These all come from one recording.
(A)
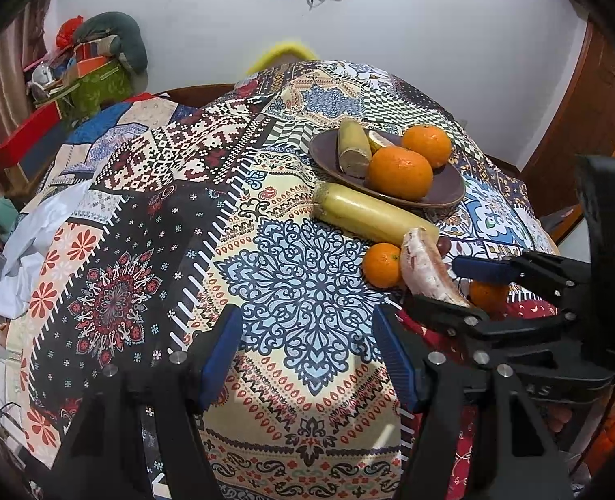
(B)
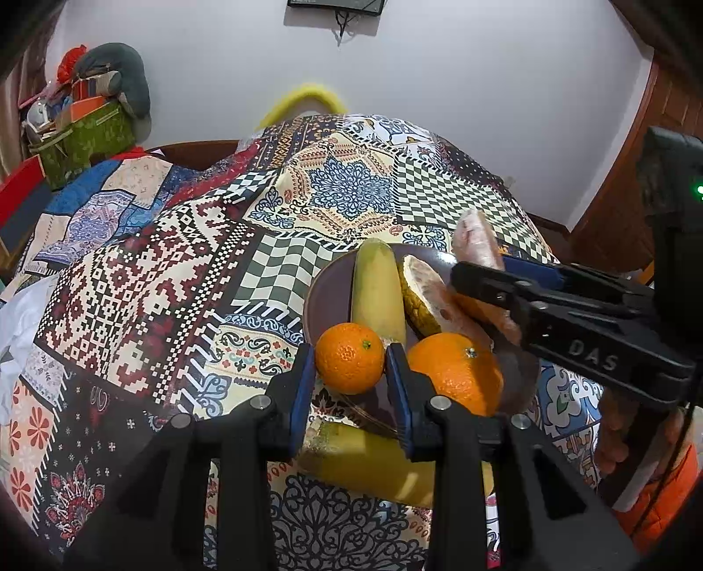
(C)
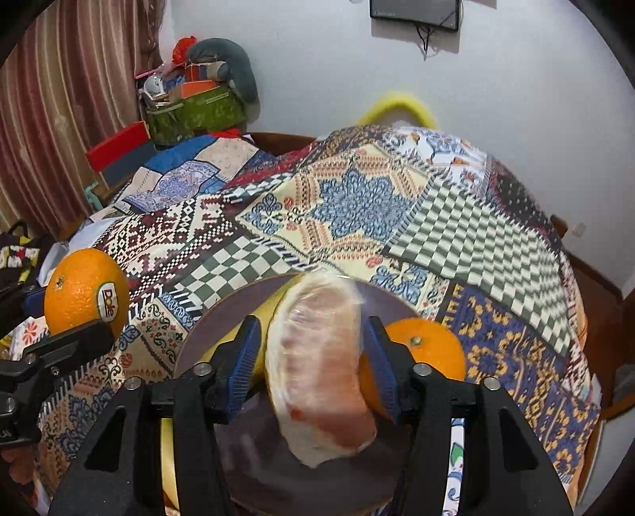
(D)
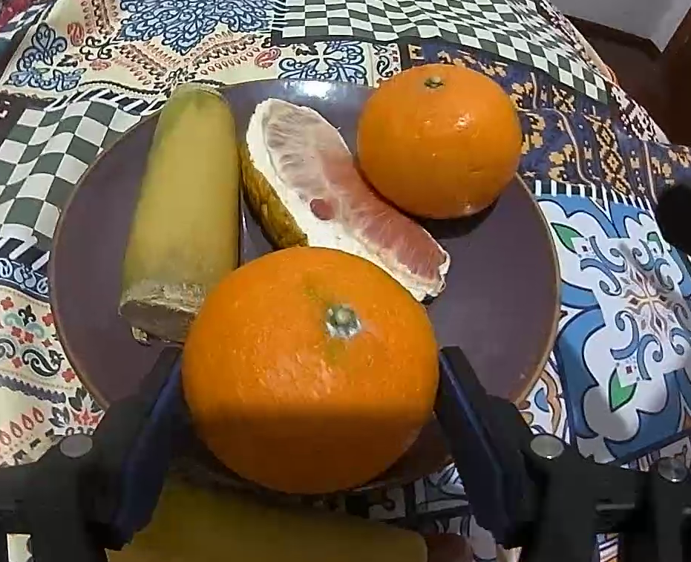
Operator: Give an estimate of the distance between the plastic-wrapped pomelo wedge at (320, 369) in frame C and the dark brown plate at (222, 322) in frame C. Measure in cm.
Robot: 8.7cm
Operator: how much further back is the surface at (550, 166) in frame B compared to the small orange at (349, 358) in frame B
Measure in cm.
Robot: 123.4cm
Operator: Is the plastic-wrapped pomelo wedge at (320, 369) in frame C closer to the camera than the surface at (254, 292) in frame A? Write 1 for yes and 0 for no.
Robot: 1
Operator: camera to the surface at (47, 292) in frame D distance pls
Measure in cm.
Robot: 14.0cm
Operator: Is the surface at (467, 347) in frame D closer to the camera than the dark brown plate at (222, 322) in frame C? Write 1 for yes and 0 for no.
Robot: 1
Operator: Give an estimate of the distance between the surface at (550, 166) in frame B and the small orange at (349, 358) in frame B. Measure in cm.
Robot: 200.9cm
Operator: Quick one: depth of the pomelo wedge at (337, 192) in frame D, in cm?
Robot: 16.8cm
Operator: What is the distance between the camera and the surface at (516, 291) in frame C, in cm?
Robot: 18.7cm
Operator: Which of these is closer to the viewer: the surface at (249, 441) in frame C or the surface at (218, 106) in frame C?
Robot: the surface at (249, 441) in frame C
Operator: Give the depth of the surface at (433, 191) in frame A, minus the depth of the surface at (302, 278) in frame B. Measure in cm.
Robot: 4.2cm
